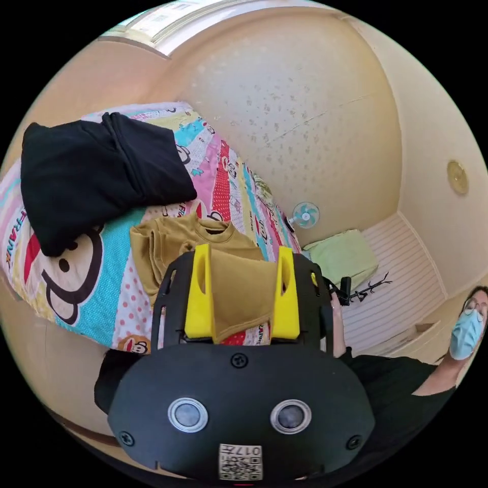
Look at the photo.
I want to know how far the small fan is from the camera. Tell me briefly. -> The depth at the small fan is 1.86 m.
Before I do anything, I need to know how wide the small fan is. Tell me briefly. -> The small fan has a width of 0.37 m.
